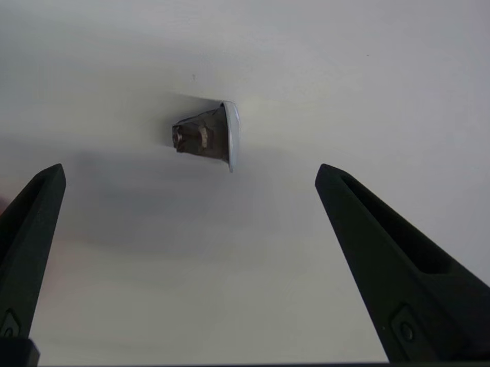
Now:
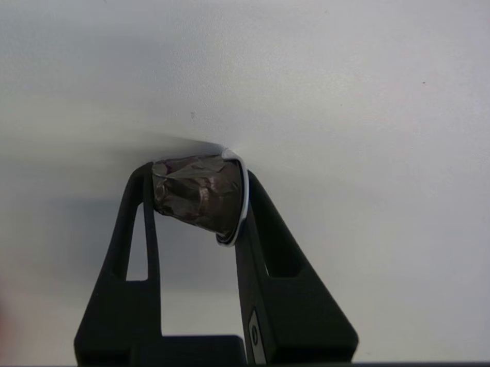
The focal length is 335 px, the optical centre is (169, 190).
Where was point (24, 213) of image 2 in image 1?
[57, 156]
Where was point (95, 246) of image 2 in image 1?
[113, 186]
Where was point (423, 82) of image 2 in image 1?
[367, 56]
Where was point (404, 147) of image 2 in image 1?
[356, 107]
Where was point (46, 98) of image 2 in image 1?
[80, 63]
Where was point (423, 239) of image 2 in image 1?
[376, 185]
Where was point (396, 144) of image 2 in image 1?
[350, 105]
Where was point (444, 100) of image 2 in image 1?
[384, 70]
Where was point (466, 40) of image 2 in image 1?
[397, 24]
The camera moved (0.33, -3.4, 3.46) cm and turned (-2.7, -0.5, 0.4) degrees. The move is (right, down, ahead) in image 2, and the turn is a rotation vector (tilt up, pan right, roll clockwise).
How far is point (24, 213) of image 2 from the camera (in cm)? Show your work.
Same point in image 1: (57, 156)
Lens distortion: small
Without the rotation = (57, 156) rotated by (2.7, 0.5, -0.4) degrees = (59, 141)
Disparity in y = 141 - 213 = -72 px
Pixels from centre = 141 - 190 = -49 px
Depth = (focal length * move down - pixels from centre * move ahead) / disparity = (335 * (-3.4) - (-49) * 3.46) / (-72) = (-1139 - (-169.54)) / (-72) = -969.46 / (-72) = 13.5 cm
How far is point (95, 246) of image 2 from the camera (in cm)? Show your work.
Same point in image 1: (113, 186)
Lens distortion: small
Without the rotation = (113, 186) rotated by (2.7, 0.5, -0.4) degrees = (116, 171)
Disparity in y = 171 - 246 = -75 px
Pixels from centre = 171 - 190 = -19 px
Depth = (focal length * move down - pixels from centre * move ahead) / disparity = (335 * (-3.4) - (-19) * 3.46) / (-75) = (-1139 - (-65.74)) / (-75) = -1073.26 / (-75) = 14.3 cm
